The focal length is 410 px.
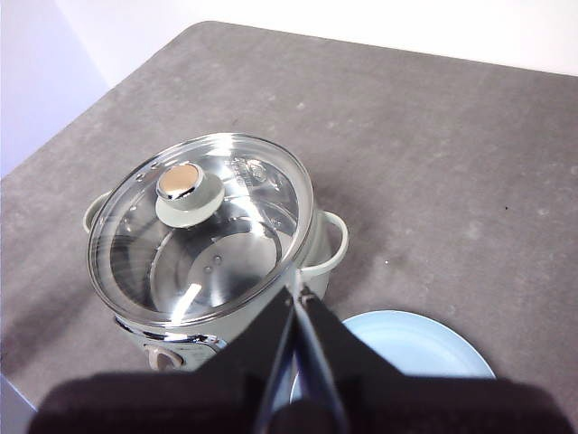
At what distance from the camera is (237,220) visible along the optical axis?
18.87 inches

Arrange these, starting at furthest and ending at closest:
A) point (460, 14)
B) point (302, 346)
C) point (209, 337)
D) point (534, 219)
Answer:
point (460, 14) > point (534, 219) > point (209, 337) > point (302, 346)

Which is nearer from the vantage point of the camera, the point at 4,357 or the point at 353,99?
the point at 4,357

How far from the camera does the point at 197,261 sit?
0.476m

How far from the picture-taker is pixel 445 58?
69.4cm

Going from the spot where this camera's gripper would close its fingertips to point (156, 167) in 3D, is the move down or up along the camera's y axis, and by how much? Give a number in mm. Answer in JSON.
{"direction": "up", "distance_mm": 74}

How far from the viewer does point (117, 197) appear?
40.6cm

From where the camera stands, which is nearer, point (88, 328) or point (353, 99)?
point (88, 328)

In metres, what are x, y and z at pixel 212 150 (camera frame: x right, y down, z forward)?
(-0.088, -0.068, 0.429)

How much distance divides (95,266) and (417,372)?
31.5 cm

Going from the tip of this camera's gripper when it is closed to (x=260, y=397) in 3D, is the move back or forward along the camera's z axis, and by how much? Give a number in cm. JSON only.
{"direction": "back", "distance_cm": 6.4}

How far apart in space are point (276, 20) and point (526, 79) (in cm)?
44.4

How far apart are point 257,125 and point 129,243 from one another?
0.315 meters

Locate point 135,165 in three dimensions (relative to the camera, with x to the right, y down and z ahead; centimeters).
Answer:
(-25.8, -8.1, 65.8)

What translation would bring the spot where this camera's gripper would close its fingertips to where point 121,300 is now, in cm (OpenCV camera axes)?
(-14.7, 4.6, 21.1)

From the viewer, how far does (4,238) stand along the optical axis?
60.2 centimetres

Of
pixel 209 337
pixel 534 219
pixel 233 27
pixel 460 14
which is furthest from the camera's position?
pixel 233 27

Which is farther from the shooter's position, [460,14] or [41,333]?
[460,14]

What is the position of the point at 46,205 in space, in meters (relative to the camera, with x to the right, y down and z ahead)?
(-0.387, -0.015, 0.635)

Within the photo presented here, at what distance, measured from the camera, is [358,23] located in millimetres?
697

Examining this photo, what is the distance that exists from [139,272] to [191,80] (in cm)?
47.8

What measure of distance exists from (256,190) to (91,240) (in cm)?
16.9

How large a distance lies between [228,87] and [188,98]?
76 mm

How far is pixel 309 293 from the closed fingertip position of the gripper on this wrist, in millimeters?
13

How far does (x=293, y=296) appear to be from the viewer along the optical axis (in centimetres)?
11.9

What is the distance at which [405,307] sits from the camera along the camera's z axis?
0.430 m

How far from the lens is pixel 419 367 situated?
395mm
